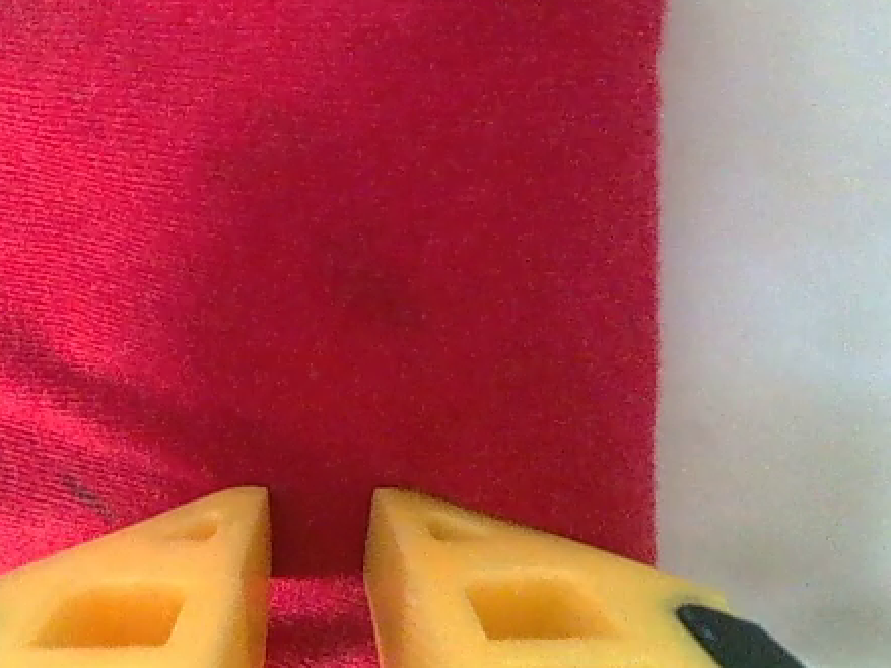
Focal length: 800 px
From where this photo was taken, how far away is the red cloth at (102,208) (centimeters)? Digits only. 8.9
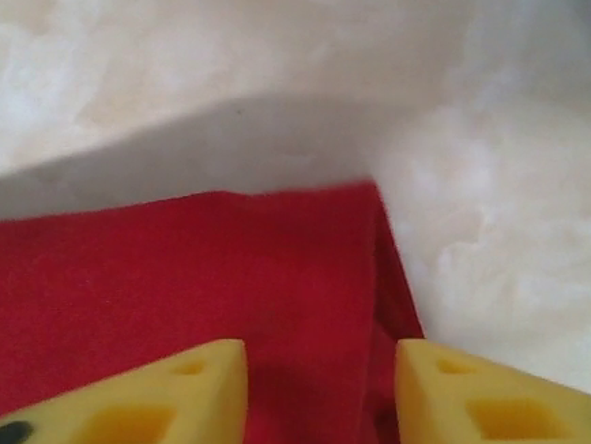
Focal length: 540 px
From where this photo was taken, how far away is the red cloth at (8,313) (centimeters)? Digits only. 16.2
